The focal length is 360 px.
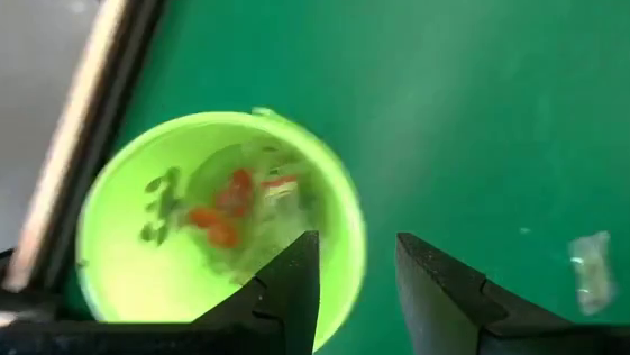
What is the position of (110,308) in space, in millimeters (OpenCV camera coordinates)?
(-109, 70, 194)

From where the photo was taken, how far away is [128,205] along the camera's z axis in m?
0.219

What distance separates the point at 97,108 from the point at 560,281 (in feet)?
1.398

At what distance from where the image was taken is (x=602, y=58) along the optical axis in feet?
0.999

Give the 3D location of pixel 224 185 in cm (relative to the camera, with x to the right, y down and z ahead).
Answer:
(-7.2, 0.7, 29.1)

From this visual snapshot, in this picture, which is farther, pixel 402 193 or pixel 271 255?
pixel 402 193

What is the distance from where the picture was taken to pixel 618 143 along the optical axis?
1.034 ft

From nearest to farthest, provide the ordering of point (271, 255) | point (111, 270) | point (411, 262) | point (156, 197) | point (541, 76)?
1. point (411, 262)
2. point (111, 270)
3. point (156, 197)
4. point (271, 255)
5. point (541, 76)

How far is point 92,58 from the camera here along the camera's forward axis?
277 millimetres

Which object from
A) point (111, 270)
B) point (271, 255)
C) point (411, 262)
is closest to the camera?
point (411, 262)

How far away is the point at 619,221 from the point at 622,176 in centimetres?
4.2

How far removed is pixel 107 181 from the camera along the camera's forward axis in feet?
0.603

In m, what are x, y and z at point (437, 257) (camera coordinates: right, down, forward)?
(0.029, 0.019, 0.085)

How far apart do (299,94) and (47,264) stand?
240mm

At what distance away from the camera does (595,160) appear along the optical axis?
31.7 centimetres

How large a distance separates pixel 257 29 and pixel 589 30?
27.8 centimetres

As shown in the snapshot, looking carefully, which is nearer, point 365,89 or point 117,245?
point 117,245

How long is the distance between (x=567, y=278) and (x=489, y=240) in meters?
0.090

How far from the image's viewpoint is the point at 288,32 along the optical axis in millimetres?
290

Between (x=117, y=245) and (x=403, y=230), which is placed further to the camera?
(x=403, y=230)

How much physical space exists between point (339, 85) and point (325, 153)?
0.123m

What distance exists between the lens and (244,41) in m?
0.289

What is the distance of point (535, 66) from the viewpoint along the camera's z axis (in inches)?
11.92
